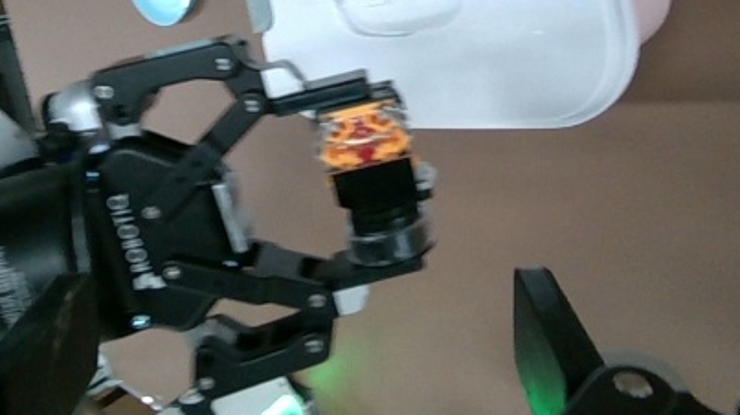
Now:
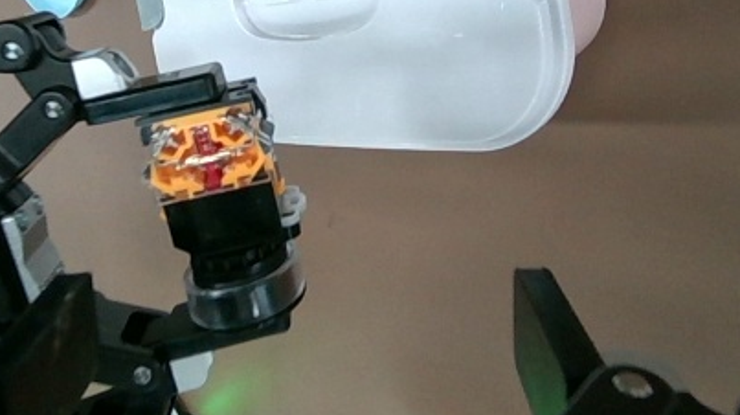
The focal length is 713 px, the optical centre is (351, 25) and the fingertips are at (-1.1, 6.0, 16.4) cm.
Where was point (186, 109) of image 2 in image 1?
[346, 104]
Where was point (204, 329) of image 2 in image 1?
[361, 266]
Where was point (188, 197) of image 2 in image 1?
[350, 168]
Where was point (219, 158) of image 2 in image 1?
[372, 140]
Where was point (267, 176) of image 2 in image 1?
[407, 153]
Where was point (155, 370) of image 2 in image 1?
[326, 296]
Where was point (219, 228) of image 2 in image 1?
[372, 191]
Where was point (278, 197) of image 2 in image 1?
[413, 168]
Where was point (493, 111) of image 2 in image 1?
[566, 92]
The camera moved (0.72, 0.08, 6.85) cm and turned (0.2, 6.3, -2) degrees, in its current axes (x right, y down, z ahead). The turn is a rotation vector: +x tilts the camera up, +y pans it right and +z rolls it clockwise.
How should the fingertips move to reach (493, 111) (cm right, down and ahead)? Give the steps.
Same point in image 1: (566, 92)
Lens distortion: small, but the point shifts too little to triangulate reliably
Estimated depth ≈ 37.6 cm
Right of the camera = (x - centre x) × depth / focal length = (493 - 351) × 37.6 / 713 = 7.5 cm
Down from the camera = (y - centre y) × depth / focal length = (111 - 25) × 37.6 / 713 = 4.5 cm
From the fingertips = (right, down, depth) - fingertips = (7.5, 4.5, 37.6) - (-1.1, 6.0, 16.4) = (8.6, -1.5, 21.2) cm
Would the fingertips close on that exact spot? no
